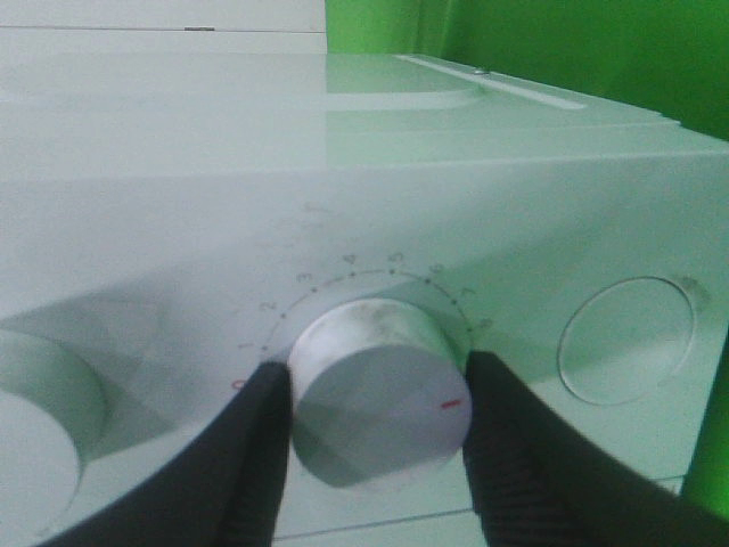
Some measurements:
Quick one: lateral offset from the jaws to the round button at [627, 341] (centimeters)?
right: 6.2 centimeters
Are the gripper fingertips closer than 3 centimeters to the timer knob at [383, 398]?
yes
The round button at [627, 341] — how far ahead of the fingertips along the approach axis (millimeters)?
around 16 millimeters
